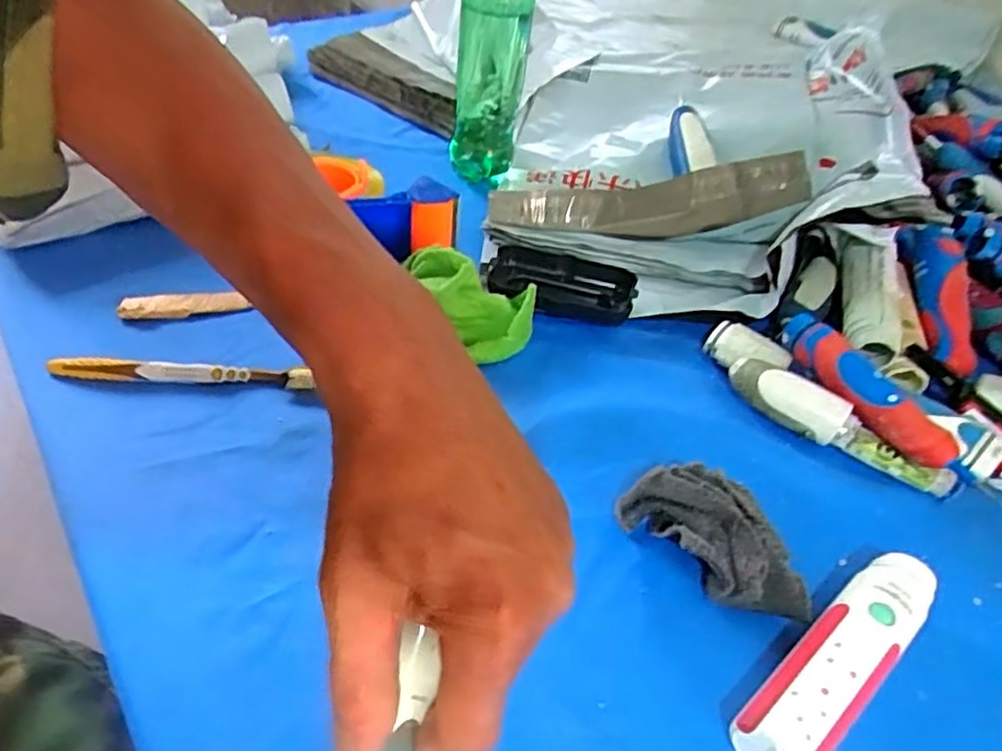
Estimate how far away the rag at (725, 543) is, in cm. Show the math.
Edge pixels: (635, 480), (811, 619)
True size ≈ 12.2 cm
Size in the image = √((811 - 635)² + (619 - 480)²) = 224 px
Focal length ≈ 660 px
Distance = focal length · true size / size in the image = 660 · 12.2 / 224 = 35.9 cm
